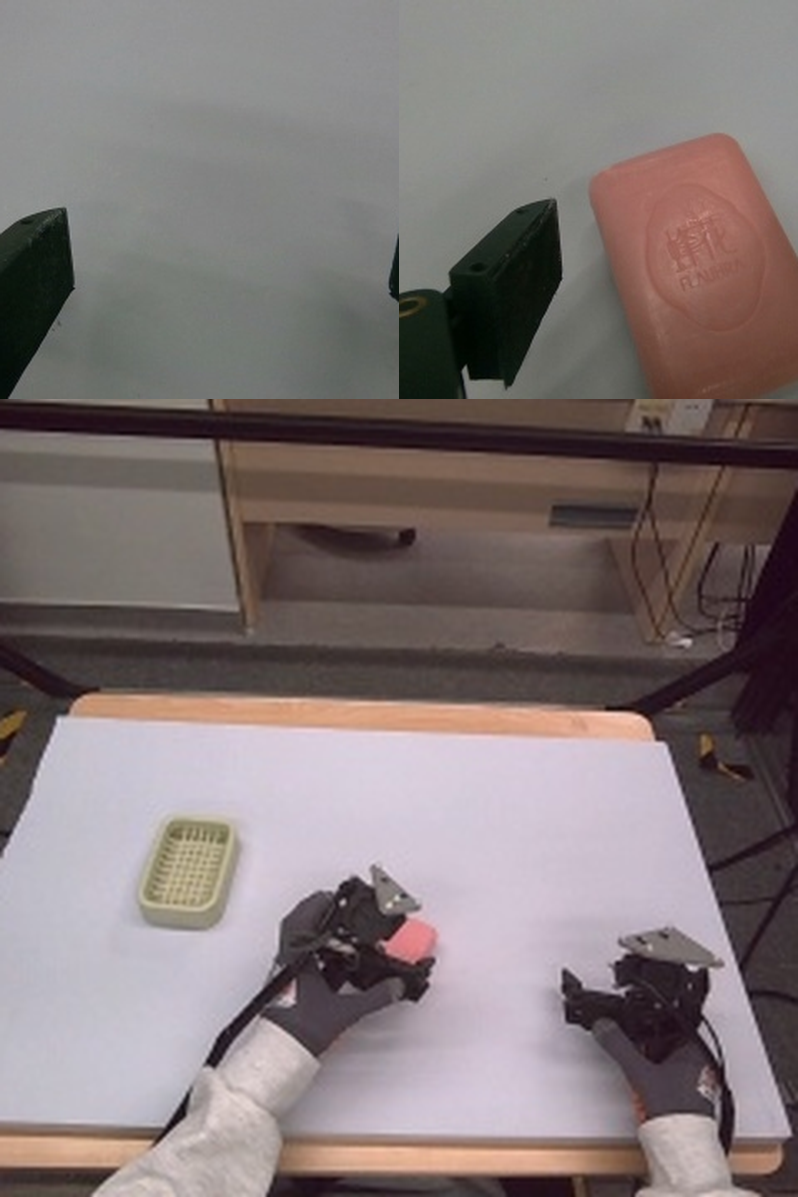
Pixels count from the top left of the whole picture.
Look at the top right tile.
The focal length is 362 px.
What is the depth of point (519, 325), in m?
0.073
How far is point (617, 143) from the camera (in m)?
0.152
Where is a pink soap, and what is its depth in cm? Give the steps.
Location: (710, 266)
Edges: (623, 300), (789, 245)
Apparent size = √((789 − 623)² + (300 − 245)²) = 175 px
Actual size ≈ 5.1 cm
Depth = focal length × actual size / apparent size = 362 × 5.1 / 175 = 10.5 cm
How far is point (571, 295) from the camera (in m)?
0.127
